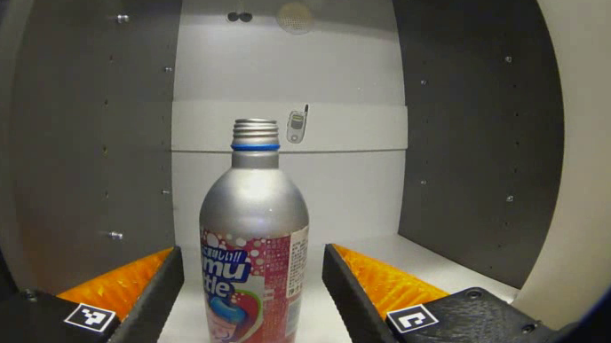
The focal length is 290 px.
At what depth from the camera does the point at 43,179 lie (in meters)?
0.086

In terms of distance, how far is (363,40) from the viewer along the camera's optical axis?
356mm

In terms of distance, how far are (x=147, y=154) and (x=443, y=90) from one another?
13.25 inches

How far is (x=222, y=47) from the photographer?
0.305 meters

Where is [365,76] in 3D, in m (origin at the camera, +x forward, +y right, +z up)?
(0.363, 0.086, 0.143)

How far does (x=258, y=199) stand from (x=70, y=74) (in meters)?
0.121

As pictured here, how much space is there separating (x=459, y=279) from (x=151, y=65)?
0.405 meters

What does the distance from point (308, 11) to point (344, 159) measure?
23.4 cm

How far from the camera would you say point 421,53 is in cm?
33.3

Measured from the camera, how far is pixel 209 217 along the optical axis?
13.2cm

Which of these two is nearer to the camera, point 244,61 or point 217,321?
point 217,321

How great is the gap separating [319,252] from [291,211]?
253mm

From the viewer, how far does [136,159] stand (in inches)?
7.90

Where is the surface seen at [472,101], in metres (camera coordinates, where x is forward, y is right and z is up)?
(0.264, 0.186, 0.076)

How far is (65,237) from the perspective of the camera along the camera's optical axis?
0.332 ft

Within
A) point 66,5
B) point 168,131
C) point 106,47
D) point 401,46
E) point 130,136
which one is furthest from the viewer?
point 401,46

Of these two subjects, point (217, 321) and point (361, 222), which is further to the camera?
point (361, 222)

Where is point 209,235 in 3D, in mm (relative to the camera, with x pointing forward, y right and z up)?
(131, -46, -37)

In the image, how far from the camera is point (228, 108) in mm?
318

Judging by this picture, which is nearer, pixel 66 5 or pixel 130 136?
pixel 66 5

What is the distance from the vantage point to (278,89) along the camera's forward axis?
33.3 centimetres

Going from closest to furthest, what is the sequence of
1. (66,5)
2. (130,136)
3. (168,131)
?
(66,5) → (130,136) → (168,131)

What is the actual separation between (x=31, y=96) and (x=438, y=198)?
394 millimetres
